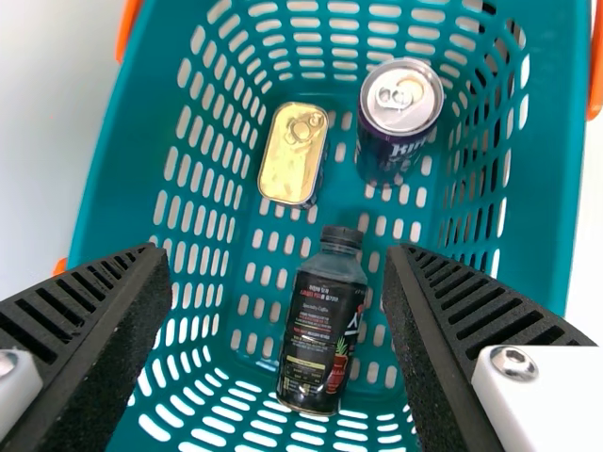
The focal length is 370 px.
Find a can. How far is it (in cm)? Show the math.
Location: (400, 101)
Endpoints: (358, 119), (435, 125)
Size in pixels = √((435 - 358)² + (125 - 119)²) = 77 px
Actual size ≈ 5.1 cm
Depth = focal length · actual size / size in pixels = 370 · 5.1 / 77 = 24.5 cm
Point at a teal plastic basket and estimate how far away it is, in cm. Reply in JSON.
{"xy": [488, 200], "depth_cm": 25.5}
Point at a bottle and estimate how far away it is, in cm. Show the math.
Location: (330, 286)
Endpoints: (305, 412), (342, 227)
Size in pixels = √((342 - 305)² + (412 - 227)²) = 189 px
Actual size ≈ 16.0 cm
Depth = focal length · actual size / size in pixels = 370 · 16.0 / 189 = 31.3 cm
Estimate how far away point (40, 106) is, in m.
0.370
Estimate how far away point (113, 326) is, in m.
0.081
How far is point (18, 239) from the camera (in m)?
0.355
